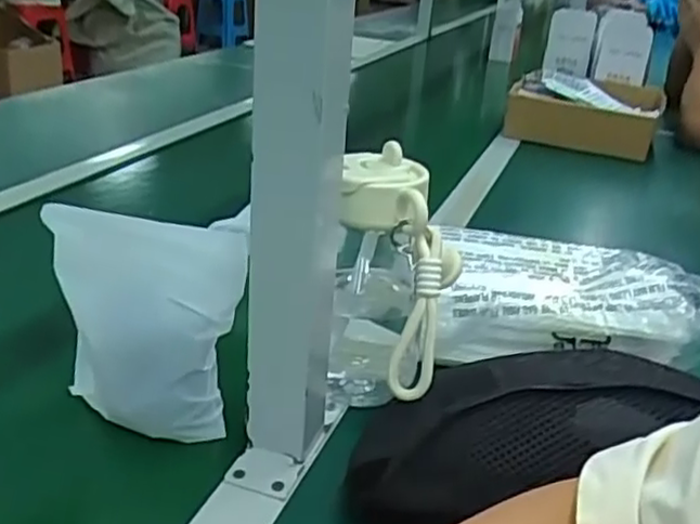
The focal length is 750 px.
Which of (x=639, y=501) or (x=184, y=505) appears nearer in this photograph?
(x=639, y=501)

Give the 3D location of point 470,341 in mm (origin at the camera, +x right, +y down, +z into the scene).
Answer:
(87, 58, 541)

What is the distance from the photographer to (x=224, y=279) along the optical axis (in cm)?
43.8

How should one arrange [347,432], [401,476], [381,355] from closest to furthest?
[401,476] < [347,432] < [381,355]

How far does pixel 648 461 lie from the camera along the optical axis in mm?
311

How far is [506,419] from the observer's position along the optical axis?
0.409m

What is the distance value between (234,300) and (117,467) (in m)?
0.165

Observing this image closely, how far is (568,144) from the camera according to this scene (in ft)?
3.629

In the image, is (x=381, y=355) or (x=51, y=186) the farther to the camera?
(x=51, y=186)

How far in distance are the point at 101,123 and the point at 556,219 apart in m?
0.700

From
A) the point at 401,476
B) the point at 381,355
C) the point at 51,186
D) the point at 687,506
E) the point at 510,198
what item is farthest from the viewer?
the point at 510,198

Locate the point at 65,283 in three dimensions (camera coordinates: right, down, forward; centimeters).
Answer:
(-16.1, 1.2, 42.3)

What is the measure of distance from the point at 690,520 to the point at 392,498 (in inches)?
6.58

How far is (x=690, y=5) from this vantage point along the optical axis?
4.418ft

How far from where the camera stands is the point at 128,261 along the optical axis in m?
0.421

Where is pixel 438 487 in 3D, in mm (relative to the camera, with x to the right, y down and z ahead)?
(47, 120, 397)

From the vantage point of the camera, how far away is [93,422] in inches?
19.88

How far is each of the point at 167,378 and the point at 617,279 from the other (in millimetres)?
322

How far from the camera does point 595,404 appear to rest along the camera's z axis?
409 millimetres

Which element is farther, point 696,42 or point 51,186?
point 696,42

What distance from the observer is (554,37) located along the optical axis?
1354 mm

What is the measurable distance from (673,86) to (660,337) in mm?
893

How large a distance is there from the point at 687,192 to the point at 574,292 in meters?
0.730
